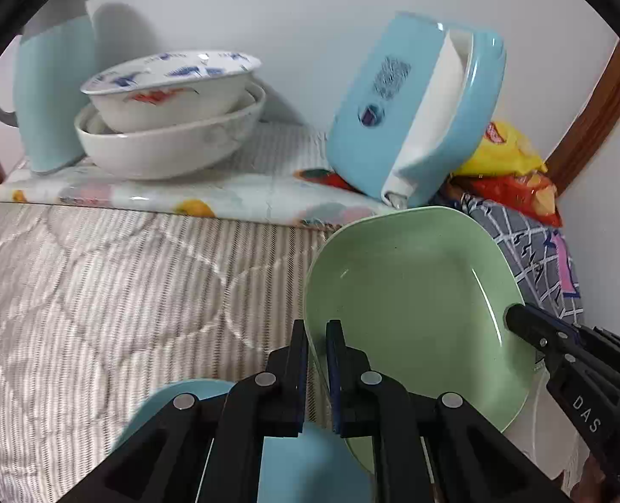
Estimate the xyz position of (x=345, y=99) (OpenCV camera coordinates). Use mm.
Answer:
(37, -163, 246)

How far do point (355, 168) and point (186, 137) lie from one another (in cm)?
16.4

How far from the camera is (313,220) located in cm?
21.9

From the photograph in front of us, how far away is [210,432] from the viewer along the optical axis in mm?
61

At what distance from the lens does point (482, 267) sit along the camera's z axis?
6.04 inches

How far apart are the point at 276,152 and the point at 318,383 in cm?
24.6

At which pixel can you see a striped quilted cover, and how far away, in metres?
[106, 289], 0.158 metres

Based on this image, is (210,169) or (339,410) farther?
(210,169)

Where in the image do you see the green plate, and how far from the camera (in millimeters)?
(409, 301), 147 millimeters

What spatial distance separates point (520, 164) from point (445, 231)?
0.846ft

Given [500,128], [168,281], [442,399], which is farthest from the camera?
[500,128]

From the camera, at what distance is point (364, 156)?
0.789 ft

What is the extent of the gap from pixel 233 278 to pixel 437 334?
148mm

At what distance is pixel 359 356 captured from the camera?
0.09 m

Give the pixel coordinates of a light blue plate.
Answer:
(311,472)

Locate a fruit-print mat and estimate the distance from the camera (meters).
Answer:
[157, 193], 0.193 meters

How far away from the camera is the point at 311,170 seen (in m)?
0.29

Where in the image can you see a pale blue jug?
(53, 93)

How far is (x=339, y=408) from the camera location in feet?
0.22

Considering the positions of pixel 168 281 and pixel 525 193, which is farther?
pixel 525 193

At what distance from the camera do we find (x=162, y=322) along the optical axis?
15.9 cm

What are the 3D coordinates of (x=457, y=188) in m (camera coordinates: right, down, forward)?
(0.201, -0.087, 0.310)
